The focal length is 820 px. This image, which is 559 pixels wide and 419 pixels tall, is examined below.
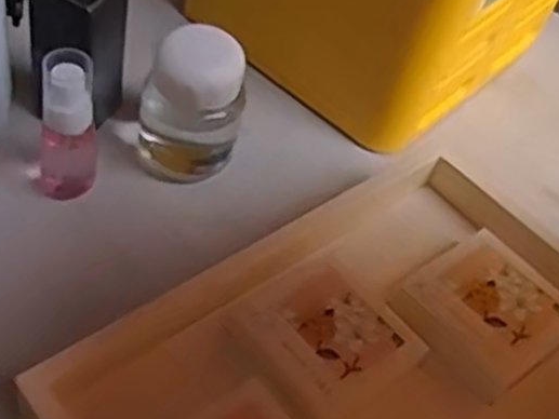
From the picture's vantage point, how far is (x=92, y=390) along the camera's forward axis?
463 millimetres

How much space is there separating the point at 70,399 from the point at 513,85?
1.620ft

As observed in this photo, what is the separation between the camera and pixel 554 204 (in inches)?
26.99

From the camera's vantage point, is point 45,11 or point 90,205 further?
point 90,205

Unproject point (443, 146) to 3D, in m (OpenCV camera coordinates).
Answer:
(0.129, -0.051, 0.690)

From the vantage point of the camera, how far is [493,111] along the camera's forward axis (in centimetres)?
73.1

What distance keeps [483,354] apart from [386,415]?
0.078m

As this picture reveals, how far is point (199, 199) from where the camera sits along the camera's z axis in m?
0.629

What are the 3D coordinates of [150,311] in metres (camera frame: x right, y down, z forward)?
(-0.078, 0.061, 0.488)

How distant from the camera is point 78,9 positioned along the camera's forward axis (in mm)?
533

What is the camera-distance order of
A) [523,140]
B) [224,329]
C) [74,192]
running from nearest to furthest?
[224,329], [74,192], [523,140]

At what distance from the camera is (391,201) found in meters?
0.593

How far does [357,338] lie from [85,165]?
238 millimetres

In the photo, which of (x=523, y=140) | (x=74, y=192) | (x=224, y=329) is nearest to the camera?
(x=224, y=329)

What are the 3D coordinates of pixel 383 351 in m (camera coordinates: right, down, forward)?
(0.060, 0.084, 0.501)

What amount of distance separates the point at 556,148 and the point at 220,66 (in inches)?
12.58

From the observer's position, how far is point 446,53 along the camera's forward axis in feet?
2.031

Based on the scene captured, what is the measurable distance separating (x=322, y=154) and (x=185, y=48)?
0.163 m

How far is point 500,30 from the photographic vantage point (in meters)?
0.684

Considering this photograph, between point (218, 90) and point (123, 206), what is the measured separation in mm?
118

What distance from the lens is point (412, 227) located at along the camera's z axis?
59.2cm

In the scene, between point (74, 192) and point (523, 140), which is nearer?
point (74, 192)

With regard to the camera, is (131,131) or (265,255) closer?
(265,255)
